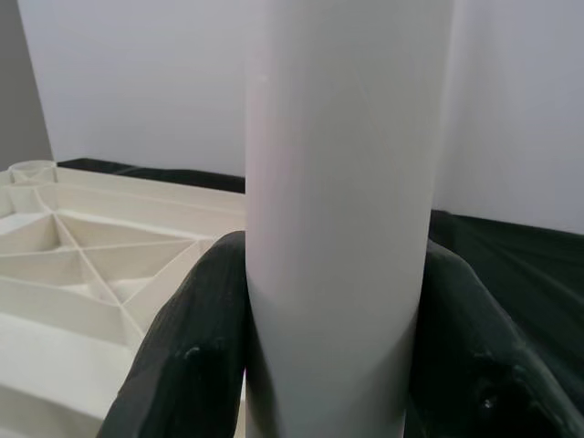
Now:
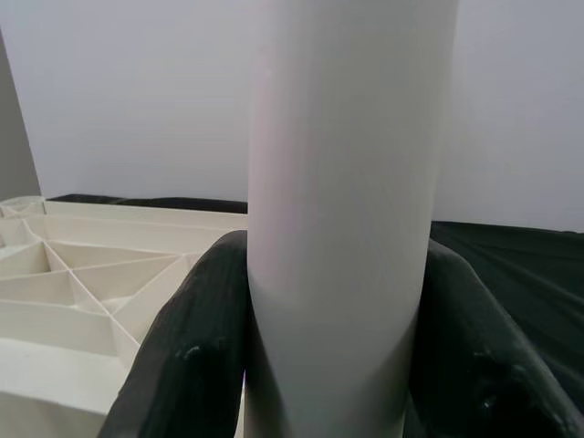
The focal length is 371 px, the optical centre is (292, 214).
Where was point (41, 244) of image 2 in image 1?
[51, 216]
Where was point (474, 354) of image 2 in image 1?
on the gripper
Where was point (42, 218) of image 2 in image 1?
[53, 187]
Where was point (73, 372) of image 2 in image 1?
[80, 362]
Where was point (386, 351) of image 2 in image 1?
on the gripper
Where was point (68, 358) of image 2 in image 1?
[76, 344]
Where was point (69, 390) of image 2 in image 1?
[76, 381]
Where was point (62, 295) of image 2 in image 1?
[71, 275]
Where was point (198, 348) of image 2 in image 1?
on the gripper
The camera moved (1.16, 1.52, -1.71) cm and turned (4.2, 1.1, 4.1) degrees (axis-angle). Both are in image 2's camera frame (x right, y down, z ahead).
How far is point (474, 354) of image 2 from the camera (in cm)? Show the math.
In image 1: it moves with the camera, so can't triangulate
Depth by eye ~ 5.5 cm
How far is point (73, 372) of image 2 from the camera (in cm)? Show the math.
In image 1: (80, 362)
Lens distortion: small
Without the rotation = (80, 362) rotated by (-4.2, -1.1, -4.1) degrees = (76, 412)
Parallax in y = 412 - 372 = 40 px
Pixels from centre = 412 - 214 = 198 px
Depth = (focal length * move down - pixels from centre * move ahead) / parallax = (371 * 1.52 - 198 * (-1.71)) / 40 = (563.92 - (-338.58)) / 40 = 902.5 / 40 = 22.6 cm
